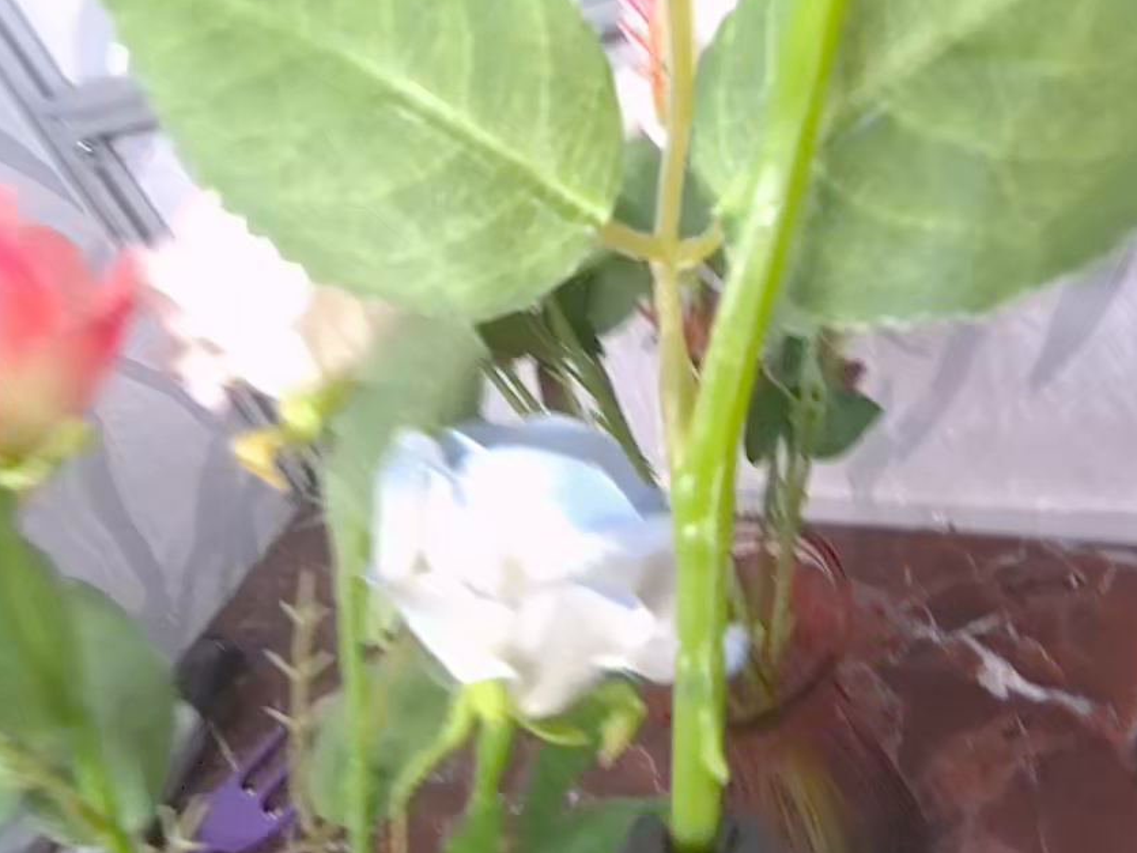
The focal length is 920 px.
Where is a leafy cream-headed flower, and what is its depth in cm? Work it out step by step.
Pixel: (274, 333)
Edge pixels: (142, 256), (331, 382)
Size in the image = √((331 - 142)² + (382 - 256)²) = 227 px
True size ≈ 5.6 cm
Depth = focal length · true size / size in the image = 920 · 5.6 / 227 = 22.7 cm
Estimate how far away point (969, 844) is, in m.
0.489
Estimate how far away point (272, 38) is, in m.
0.081
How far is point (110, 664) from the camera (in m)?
0.224
